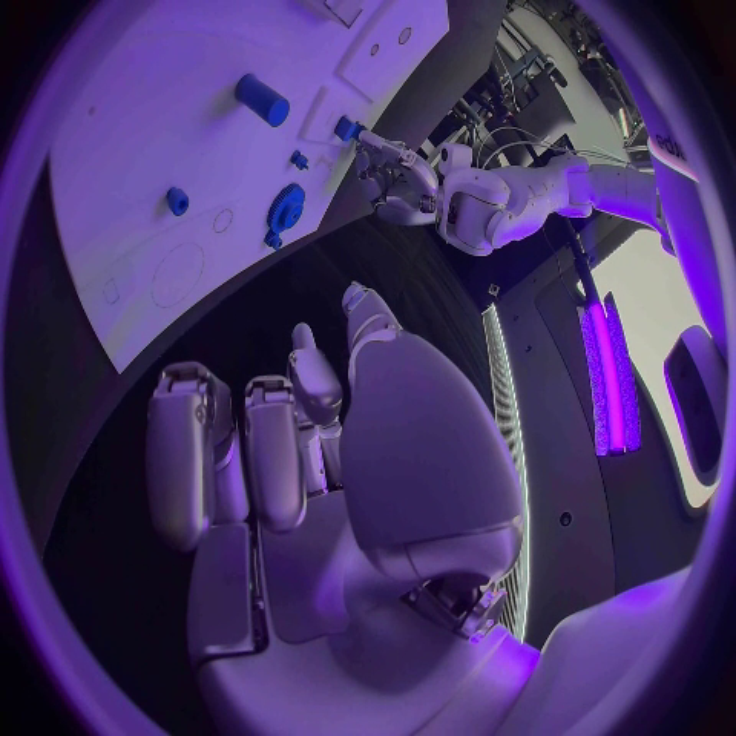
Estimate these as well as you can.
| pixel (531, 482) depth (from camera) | 3 feet |
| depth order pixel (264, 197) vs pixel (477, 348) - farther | Pixel (477, 348) |
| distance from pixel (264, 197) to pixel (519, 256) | 10 feet |
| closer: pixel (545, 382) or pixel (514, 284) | Pixel (545, 382) |
